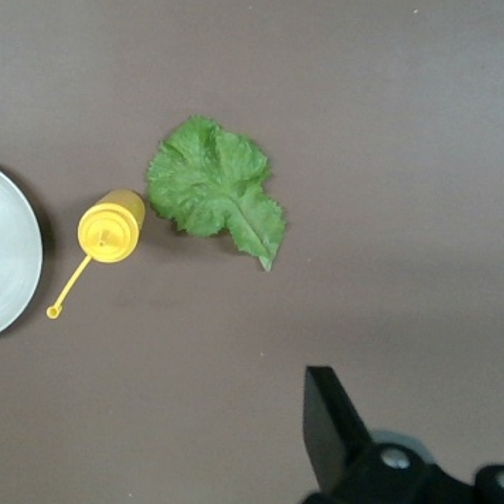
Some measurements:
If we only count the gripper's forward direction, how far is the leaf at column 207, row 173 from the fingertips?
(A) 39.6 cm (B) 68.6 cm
A
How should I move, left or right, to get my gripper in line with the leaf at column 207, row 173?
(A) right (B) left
A
